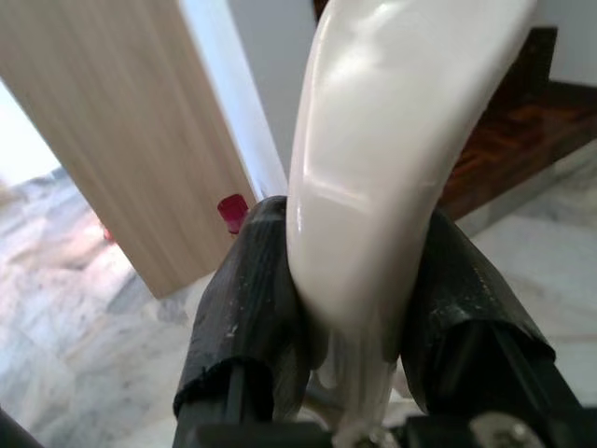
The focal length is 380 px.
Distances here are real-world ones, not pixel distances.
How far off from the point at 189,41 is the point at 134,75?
0.164 meters

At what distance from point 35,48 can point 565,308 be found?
1.363 metres

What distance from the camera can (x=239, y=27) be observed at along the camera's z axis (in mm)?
616

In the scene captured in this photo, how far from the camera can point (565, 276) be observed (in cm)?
94.2

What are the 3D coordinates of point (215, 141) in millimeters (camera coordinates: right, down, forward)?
(-249, -235, 1129)

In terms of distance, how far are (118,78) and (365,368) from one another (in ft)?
3.495

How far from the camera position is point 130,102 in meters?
0.984

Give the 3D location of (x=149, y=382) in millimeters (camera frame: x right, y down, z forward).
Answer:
(-411, 443, 1036)

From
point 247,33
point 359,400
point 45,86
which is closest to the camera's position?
point 359,400

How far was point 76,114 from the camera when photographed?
3.123 ft

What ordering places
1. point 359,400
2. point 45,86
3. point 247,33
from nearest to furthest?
1. point 359,400
2. point 247,33
3. point 45,86

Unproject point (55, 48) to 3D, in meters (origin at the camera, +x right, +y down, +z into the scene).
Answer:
(-0.568, -0.401, 0.880)

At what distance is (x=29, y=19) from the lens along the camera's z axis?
0.846 m

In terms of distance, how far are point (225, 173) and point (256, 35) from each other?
60.5 cm

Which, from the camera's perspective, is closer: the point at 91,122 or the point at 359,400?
the point at 359,400

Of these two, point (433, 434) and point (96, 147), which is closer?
point (433, 434)

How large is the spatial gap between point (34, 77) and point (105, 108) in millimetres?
159

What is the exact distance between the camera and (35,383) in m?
1.169

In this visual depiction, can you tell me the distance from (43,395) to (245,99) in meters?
1.056

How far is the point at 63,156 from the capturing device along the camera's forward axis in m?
0.986

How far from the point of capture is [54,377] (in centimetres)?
116.5

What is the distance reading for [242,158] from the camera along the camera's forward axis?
3.707 feet

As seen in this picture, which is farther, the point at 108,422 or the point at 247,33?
the point at 108,422
